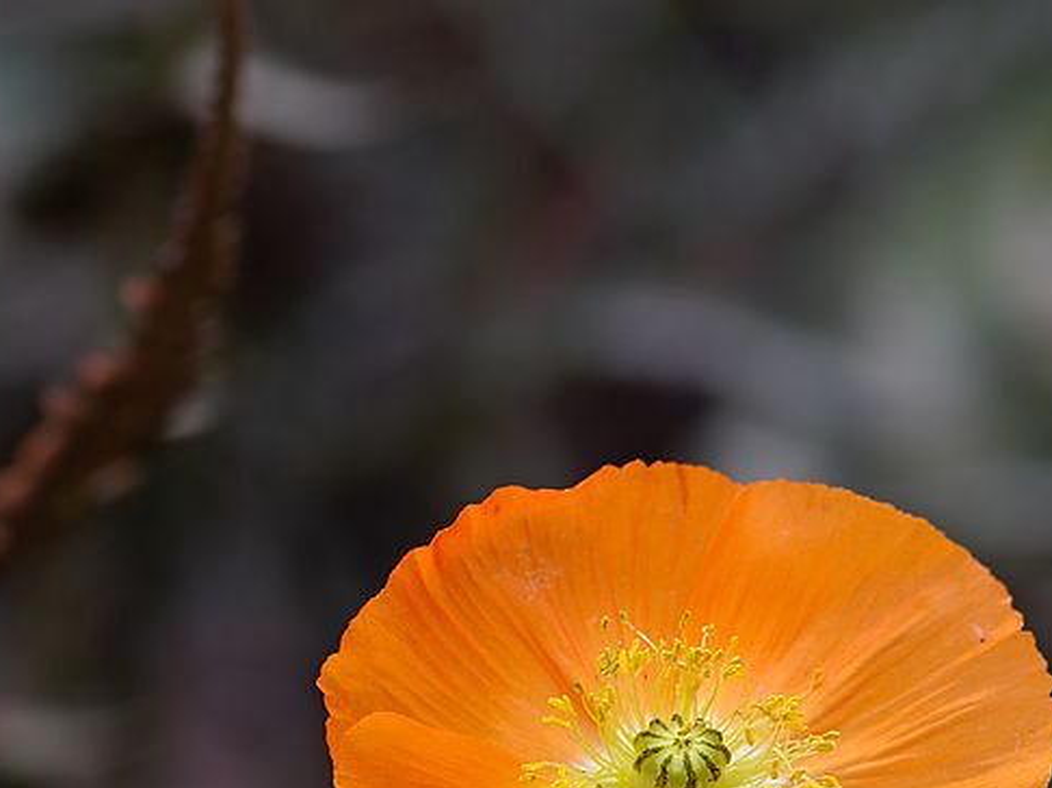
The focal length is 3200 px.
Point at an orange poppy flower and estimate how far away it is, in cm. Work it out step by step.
Location: (691, 776)
Opposite edges: (334, 776), (1042, 782)
Size in pixels = sqrt((1042 - 334)^2 + (782 - 776)^2) = 708 px
Actual size: about 6.6 cm
Distance from the camera = focal length * actual size / size in pixels = 3200 * 6.6 / 708 = 29.8 cm
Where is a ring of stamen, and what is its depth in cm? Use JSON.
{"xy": [682, 776], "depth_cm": 32.2}
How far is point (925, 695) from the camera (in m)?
0.301
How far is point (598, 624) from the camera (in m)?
0.308
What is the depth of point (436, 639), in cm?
29.6
